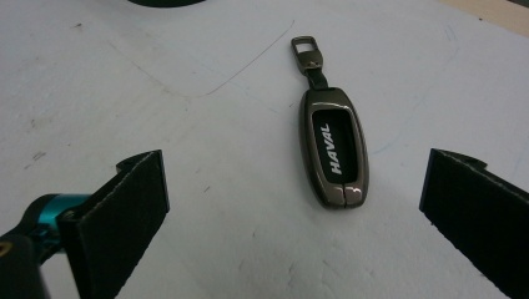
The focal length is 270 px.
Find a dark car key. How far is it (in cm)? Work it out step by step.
Position in the image: (331, 135)
Edges: (299, 127), (357, 116)
Apparent size = sqrt((357 - 299)^2 + (127 - 116)^2) = 59 px
Physical size ≈ 3.8 cm
Distance = focal length * physical size / apparent size = 270 * 3.8 / 59 = 17.4 cm
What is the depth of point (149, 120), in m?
0.204
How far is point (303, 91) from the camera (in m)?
0.213
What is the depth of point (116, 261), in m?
0.065
